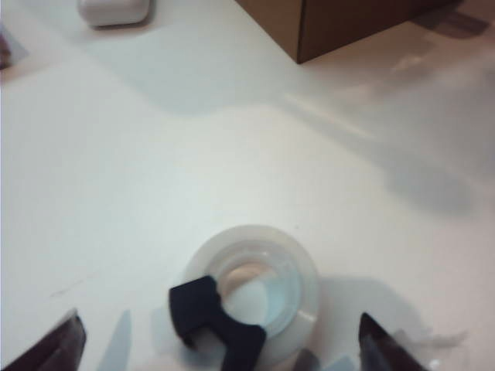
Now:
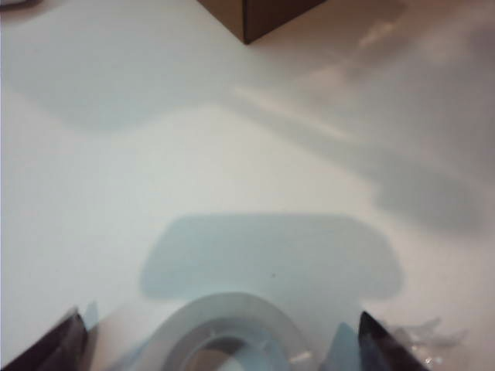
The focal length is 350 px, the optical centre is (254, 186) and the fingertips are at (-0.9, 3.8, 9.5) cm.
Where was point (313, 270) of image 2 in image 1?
[331, 229]
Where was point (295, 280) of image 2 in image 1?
[316, 233]
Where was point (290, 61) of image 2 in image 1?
[332, 78]
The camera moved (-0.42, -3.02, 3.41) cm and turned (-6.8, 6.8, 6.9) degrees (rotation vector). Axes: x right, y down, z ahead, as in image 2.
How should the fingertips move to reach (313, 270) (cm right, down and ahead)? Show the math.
In image 1: (331, 229)
Lens distortion: small
Without the rotation = (331, 229) rotated by (6.8, -6.8, -6.9) degrees = (290, 180)
Parallax in y = 180 - 270 = -90 px
Pixels from centre = 180 - 186 = -6 px
Depth = (focal length * move down - pixels from centre * move ahead) / parallax = (350 * (-3.02) - (-6) * 3.41) / (-90) = (-1057 - (-20.46)) / (-90) = -1036.54 / (-90) = 11.5 cm
Right of the camera = (x - centre x) * depth / focal length = (313 - 254) * 11.5 / 350 = 1.9 cm
Down from the camera = (y - centre y) * depth / focal length = (270 - 186) * 11.5 / 350 = 2.8 cm
Offset = (right, down, depth) - fingertips = (1.9, 2.8, 11.5) - (-0.9, 3.8, 9.5) = (2.8, -1.0, 2.0) cm
Between the fingers? no
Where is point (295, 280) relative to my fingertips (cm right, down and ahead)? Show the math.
In image 1: (316, 233)
Lens distortion: small
Without the rotation = (316, 233) rotated by (6.8, -6.8, -6.9) degrees = (276, 186)
Parallax in y = 186 - 280 = -94 px
Pixels from centre = 186 - 186 = 0 px
Depth = (focal length * move down - pixels from centre * move ahead) / parallax = (350 * (-3.02) - 0 * 3.41) / (-94) = (-1057 - 0) / (-94) = -1057 / (-94) = 11.2 cm
Right of the camera = (x - centre x) * depth / focal length = (295 - 254) * 11.2 / 350 = 1.3 cm
Down from the camera = (y - centre y) * depth / focal length = (280 - 186) * 11.2 / 350 = 3.0 cm
Offset = (right, down, depth) - fingertips = (1.3, 3.0, 11.2) - (-0.9, 3.8, 9.5) = (2.2, -0.8, 1.7) cm
Between the fingers? no
